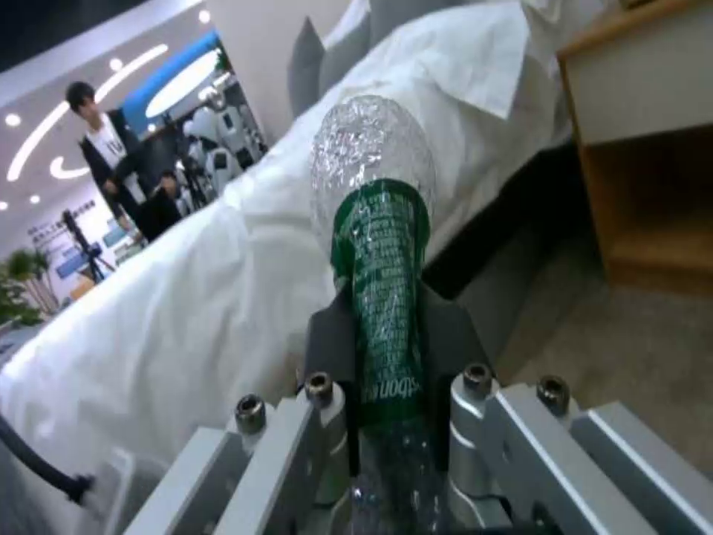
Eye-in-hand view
Is it the case that the surface at (99,67) lies farther from the camera than the green label at (382,297)?
yes

Camera distance of the surface at (379,76)? Reply in plain English.
The surface at (379,76) is at a depth of 77.8 centimeters.

depth of the surface at (214,156)
Reply in plain English.
The camera is separated from the surface at (214,156) by 220.0 centimeters.

How far away from the viewer does the surface at (338,313) sit? Reply in plain English.
Seen from the camera, the surface at (338,313) lies at a depth of 12.0 centimeters.

